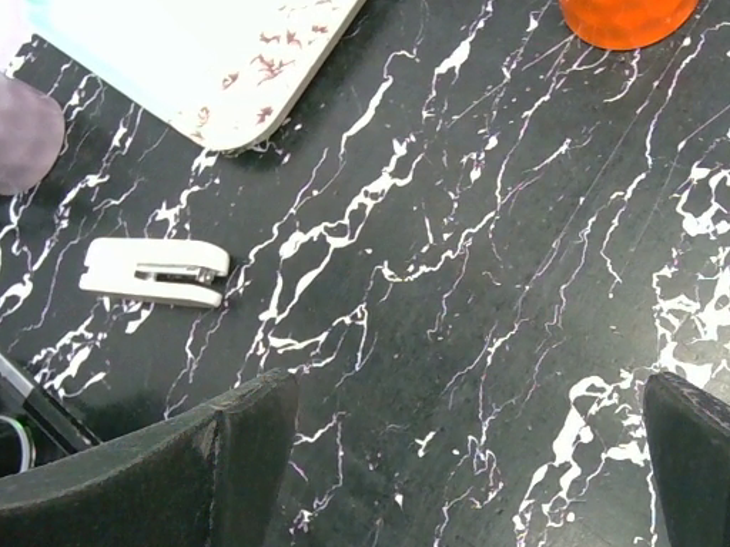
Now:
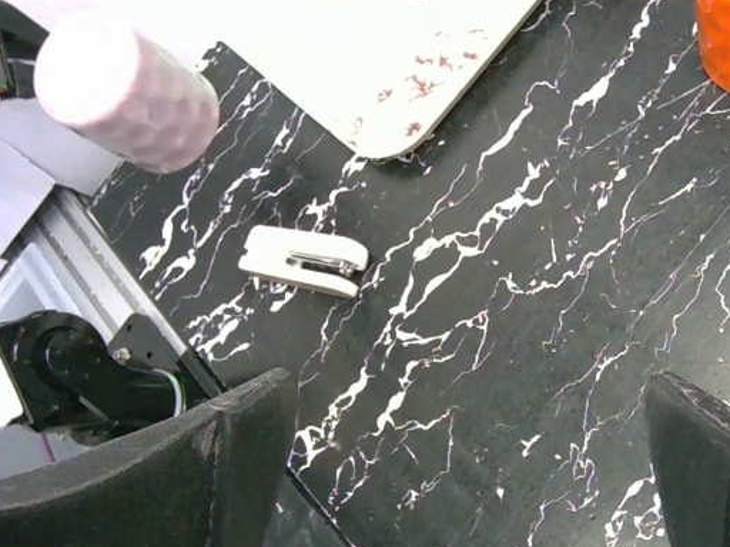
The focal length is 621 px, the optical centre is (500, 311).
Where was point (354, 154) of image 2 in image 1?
[202, 149]
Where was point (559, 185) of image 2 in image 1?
[428, 161]
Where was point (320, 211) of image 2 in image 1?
[171, 215]
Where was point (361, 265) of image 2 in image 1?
[222, 270]
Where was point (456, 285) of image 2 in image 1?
[330, 280]
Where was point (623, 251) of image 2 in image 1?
[502, 223]
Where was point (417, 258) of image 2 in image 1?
[283, 256]
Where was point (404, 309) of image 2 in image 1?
[275, 313]
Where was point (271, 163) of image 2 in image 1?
[110, 167]
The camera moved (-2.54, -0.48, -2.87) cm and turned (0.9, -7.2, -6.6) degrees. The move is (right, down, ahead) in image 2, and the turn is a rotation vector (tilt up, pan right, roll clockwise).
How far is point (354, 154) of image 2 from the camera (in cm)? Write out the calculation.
In image 1: (202, 149)
Lens distortion: small
Corrected for the turn = (202, 149) rotated by (-0.9, 7.2, 6.6) degrees = (312, 140)
Disparity in x = 312 − 354 = -42 px
Pixels from centre = 312 − 500 = -188 px
Depth = (focal length × move right − pixels from centre × move ahead) / disparity = (621 × (-2.54) − (-188) × (-2.87)) / (-42) = (-1577.34 − 539.56) / (-42) = -2116.9 / (-42) = 50.4 cm
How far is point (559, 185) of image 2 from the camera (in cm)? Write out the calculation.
In image 1: (428, 161)
Lens distortion: small
Corrected for the turn = (428, 161) rotated by (-0.9, 7.2, 6.6) degrees = (523, 169)
Disparity in x = 523 − 559 = -36 px
Pixels from centre = 523 − 500 = 23 px
Depth = (focal length × move right − pixels from centre × move ahead) / disparity = (621 × (-2.54) − 23 × (-2.87)) / (-36) = (-1577.34 − (-66.01)) / (-36) = -1511.33 / (-36) = 42.0 cm
